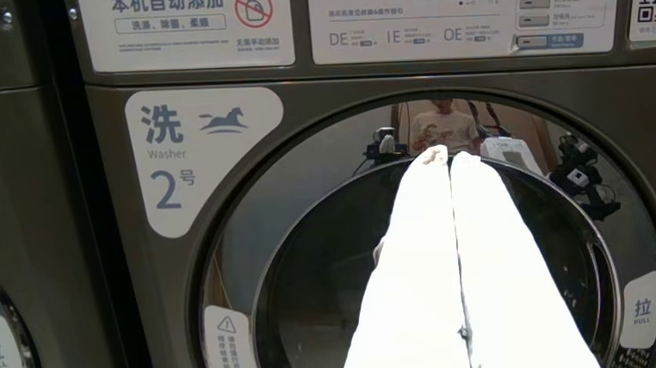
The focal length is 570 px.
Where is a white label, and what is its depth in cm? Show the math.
Location: (184, 4)
Endpoints: (80, 11), (289, 3)
Size in the image = sqrt((289 - 80)^2 + (11 - 3)^2) = 209 px
Physical size: about 18.6 cm
Depth = focal length * physical size / size in the image = 570 * 18.6 / 209 = 50.7 cm
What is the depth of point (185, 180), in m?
0.56
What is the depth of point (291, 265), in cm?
61.3
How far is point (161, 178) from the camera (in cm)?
55.8
